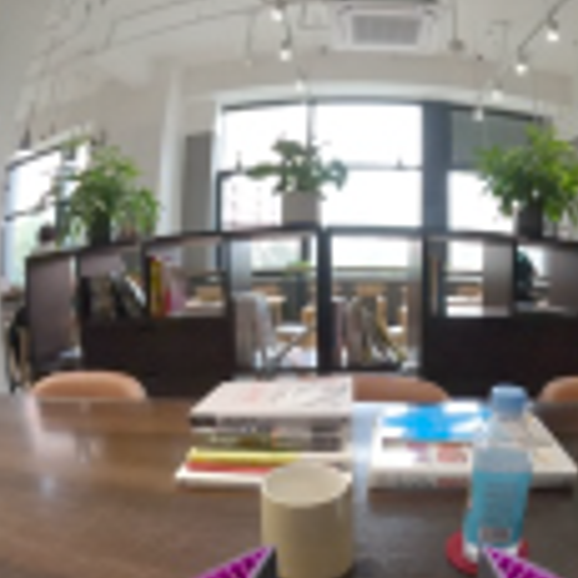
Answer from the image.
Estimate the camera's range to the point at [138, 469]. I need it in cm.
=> 59.8
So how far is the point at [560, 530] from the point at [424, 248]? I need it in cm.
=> 135.9
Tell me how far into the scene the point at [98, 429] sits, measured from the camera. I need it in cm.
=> 77.8
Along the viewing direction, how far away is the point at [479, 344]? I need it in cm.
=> 158.4
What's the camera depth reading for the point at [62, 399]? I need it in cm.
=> 100.0
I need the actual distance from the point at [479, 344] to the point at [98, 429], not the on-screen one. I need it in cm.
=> 138.4
